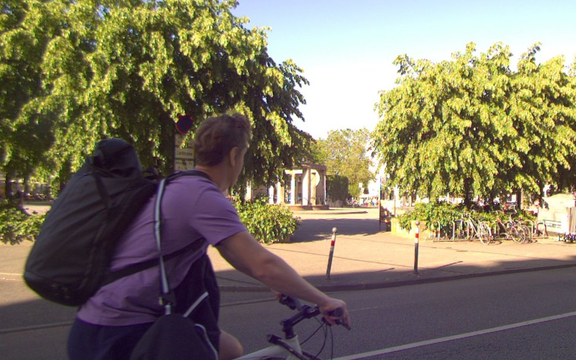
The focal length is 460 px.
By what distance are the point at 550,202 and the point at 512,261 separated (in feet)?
24.8

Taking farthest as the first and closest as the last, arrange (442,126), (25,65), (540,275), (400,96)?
(400,96) → (442,126) → (25,65) → (540,275)

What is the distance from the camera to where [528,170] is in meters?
16.9

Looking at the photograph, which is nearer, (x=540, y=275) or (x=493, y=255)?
(x=540, y=275)

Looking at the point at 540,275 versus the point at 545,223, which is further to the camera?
the point at 545,223

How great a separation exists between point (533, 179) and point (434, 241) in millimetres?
6743

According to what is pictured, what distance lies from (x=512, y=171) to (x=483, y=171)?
2.06m

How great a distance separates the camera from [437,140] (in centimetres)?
1484

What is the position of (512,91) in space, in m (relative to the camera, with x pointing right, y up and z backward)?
(8.24, 3.14, -16.01)

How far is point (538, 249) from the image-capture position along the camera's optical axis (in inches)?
492

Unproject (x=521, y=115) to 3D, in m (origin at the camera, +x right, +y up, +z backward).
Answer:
(8.03, 2.15, -14.93)

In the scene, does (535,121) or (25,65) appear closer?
(25,65)

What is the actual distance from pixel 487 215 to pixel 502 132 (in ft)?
9.57

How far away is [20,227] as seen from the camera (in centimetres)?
1332

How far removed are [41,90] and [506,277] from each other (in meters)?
12.2

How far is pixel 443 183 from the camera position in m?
15.7

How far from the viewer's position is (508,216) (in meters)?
16.0

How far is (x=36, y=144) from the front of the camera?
524 inches

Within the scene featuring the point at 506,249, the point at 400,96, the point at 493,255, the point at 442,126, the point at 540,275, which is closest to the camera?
the point at 540,275

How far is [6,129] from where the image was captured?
41.6ft

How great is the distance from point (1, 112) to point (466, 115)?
1356 centimetres

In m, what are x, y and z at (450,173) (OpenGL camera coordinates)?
(5.65, 0.23, -15.33)

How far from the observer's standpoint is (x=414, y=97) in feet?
51.6
